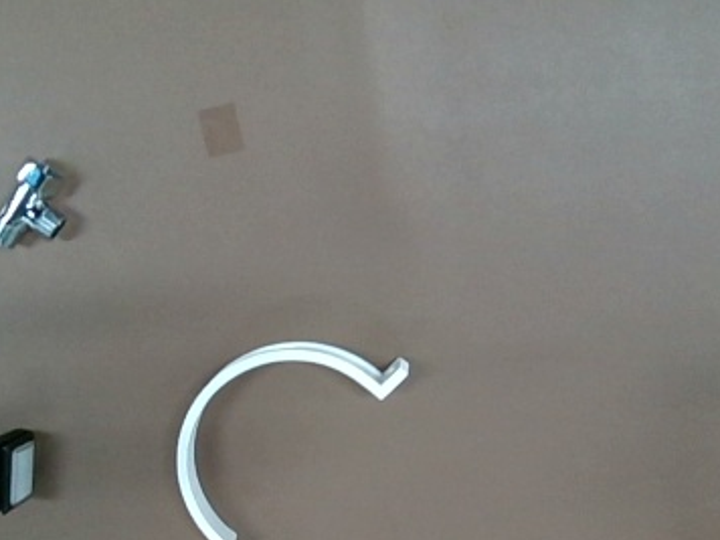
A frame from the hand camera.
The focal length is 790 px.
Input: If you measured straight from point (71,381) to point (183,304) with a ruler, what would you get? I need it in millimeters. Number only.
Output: 94
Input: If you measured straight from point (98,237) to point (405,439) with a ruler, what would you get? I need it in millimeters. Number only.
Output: 245
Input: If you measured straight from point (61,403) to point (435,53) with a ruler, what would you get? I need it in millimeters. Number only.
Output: 337
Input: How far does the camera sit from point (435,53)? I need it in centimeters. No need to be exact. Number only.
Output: 51
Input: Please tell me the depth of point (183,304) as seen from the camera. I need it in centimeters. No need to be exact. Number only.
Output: 52
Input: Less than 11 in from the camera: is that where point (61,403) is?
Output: No.
